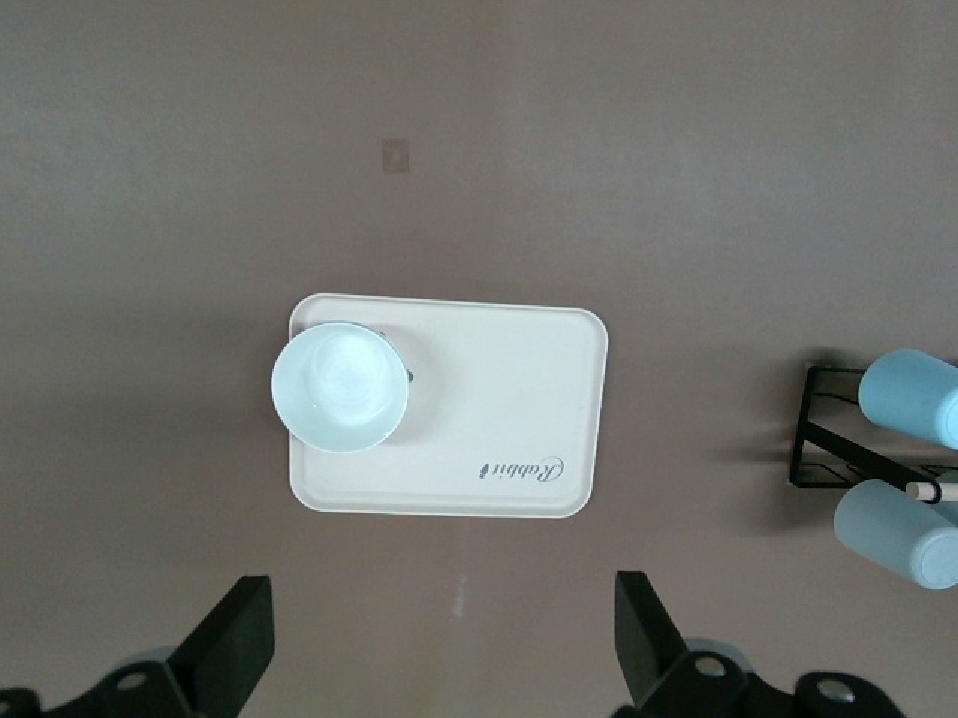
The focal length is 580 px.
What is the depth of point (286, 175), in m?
0.528
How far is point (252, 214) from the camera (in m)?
0.533
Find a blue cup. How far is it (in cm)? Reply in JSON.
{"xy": [915, 397], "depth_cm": 47.4}
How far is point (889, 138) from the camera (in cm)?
56.1
